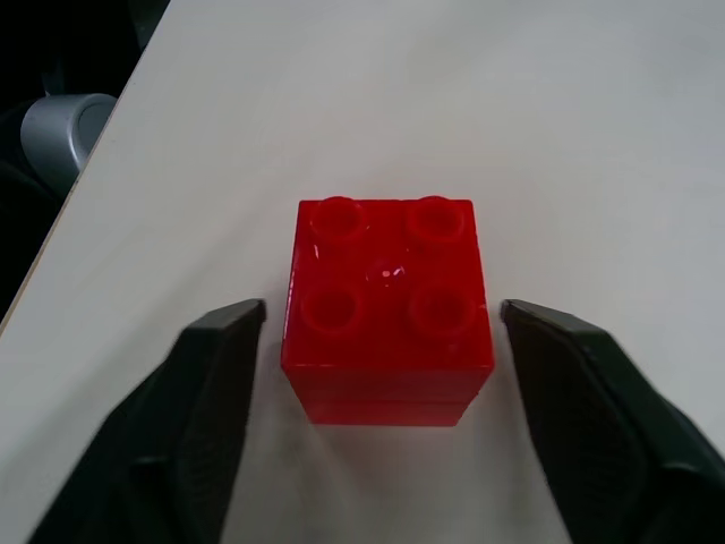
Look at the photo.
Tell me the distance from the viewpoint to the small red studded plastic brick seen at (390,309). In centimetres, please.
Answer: 7.6 cm
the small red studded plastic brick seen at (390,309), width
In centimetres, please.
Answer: 3.4 cm
